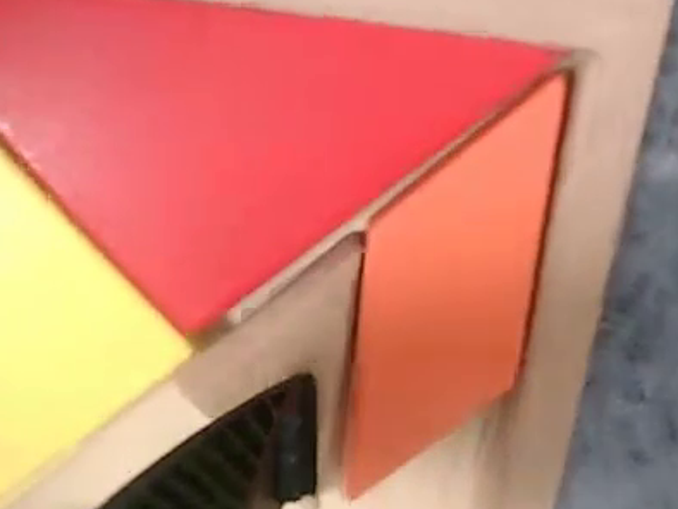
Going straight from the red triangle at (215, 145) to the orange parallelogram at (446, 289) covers 4.1 centimetres.
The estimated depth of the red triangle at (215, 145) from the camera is 11.4 centimetres.
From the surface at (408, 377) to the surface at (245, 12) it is 6.0 centimetres.
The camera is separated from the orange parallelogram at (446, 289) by 11.9 centimetres.
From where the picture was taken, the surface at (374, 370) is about 12.3 centimetres away.
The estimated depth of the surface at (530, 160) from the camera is 11.4 centimetres.
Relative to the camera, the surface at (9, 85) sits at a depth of 11.1 centimetres.
